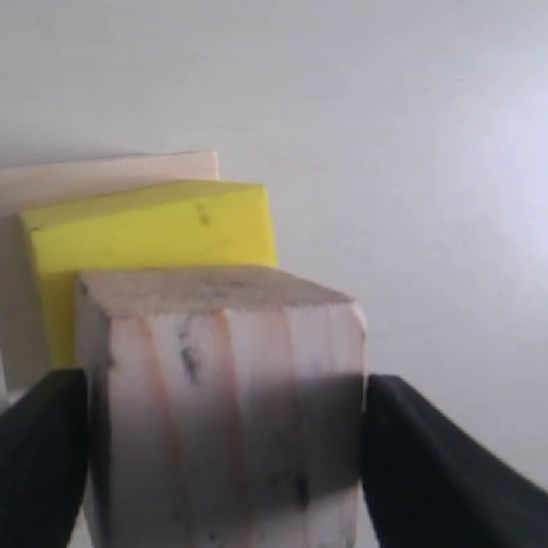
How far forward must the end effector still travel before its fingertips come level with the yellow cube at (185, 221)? Approximately 4.7 cm.
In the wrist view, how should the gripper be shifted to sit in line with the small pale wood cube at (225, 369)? Left: 0.2 cm, up: 1.6 cm.
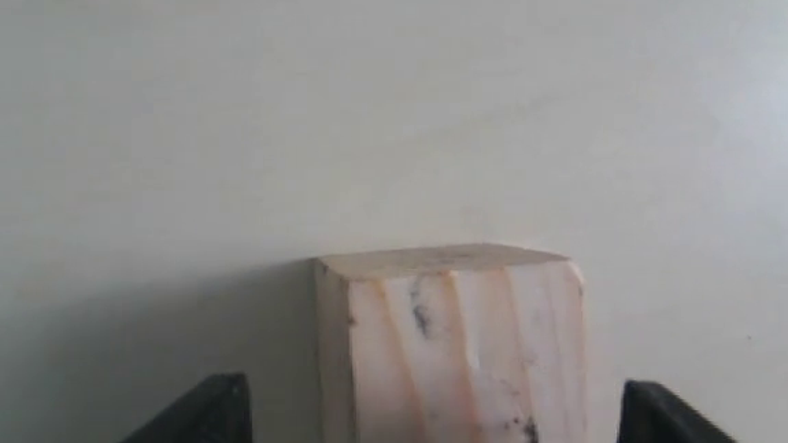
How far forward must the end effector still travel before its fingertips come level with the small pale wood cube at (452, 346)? Approximately 0.9 cm.
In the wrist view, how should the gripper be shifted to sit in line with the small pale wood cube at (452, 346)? Right: 0.1 cm, up: 1.1 cm.
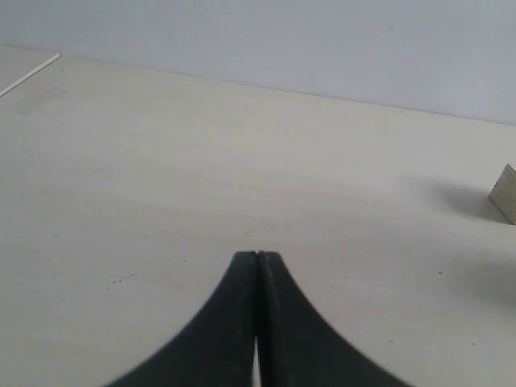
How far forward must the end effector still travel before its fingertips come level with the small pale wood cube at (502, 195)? Approximately 32.6 cm.
